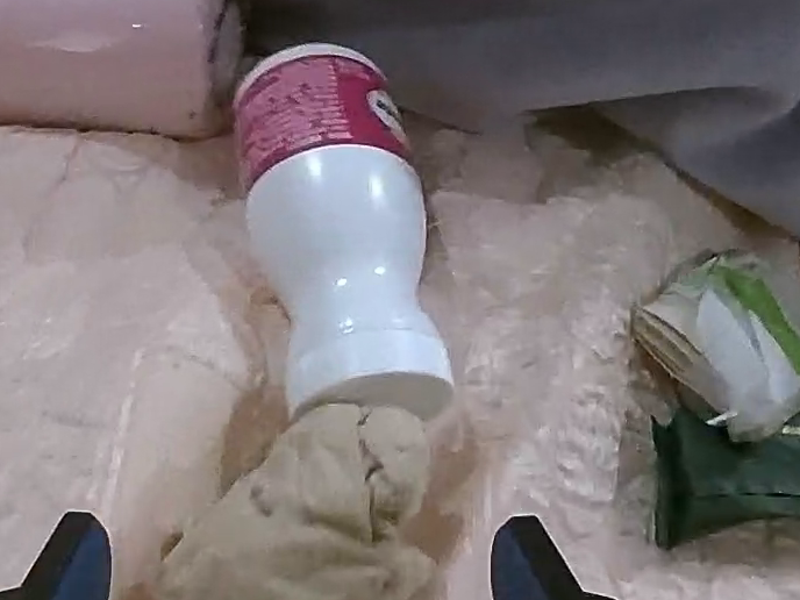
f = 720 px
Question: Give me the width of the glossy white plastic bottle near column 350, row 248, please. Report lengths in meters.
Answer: 0.046 m.

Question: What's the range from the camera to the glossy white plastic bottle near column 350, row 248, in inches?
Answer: 6.7 in.

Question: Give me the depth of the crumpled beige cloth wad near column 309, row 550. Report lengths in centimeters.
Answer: 13.0 cm.

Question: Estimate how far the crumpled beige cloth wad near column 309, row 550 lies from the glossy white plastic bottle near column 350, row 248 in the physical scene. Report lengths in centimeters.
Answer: 7.4 cm.

